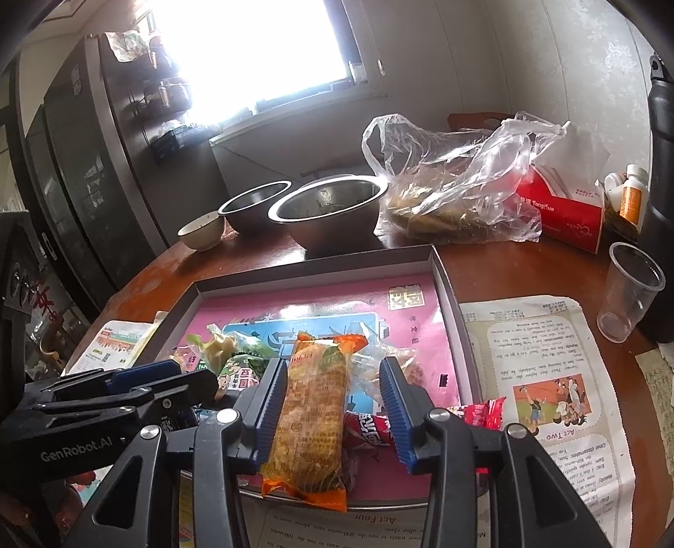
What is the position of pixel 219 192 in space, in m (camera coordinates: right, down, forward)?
(-0.612, -0.435, 1.266)

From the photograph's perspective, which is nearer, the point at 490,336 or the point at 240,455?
the point at 240,455

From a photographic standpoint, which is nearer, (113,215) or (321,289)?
(321,289)

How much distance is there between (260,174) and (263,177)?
20 millimetres

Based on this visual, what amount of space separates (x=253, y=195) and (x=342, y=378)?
0.56 m

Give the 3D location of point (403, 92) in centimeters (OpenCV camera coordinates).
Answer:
(30.3, -83.6, 100.1)

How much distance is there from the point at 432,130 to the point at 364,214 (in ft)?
3.45

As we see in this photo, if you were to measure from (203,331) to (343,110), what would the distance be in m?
1.18

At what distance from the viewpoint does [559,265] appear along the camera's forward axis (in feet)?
0.78

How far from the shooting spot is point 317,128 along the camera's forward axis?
3.778 ft

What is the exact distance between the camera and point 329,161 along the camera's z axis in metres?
1.24

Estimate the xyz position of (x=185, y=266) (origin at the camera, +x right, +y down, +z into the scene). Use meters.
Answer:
(-0.315, -0.021, 0.498)

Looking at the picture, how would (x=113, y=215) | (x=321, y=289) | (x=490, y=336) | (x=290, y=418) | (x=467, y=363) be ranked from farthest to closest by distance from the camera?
(x=113, y=215) > (x=321, y=289) > (x=490, y=336) > (x=467, y=363) > (x=290, y=418)

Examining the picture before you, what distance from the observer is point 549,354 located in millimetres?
159

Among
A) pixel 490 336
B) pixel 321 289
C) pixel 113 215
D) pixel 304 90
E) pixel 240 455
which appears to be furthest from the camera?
pixel 304 90

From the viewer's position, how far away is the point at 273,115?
3.685ft

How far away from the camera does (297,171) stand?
128.3 centimetres

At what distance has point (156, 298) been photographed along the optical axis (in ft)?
1.36

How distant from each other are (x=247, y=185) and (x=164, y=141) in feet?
1.90

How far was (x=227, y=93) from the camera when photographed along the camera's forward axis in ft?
3.67

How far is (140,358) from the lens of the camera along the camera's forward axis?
0.721 feet

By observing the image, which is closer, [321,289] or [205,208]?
[321,289]

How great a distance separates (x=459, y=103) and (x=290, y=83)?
829 millimetres
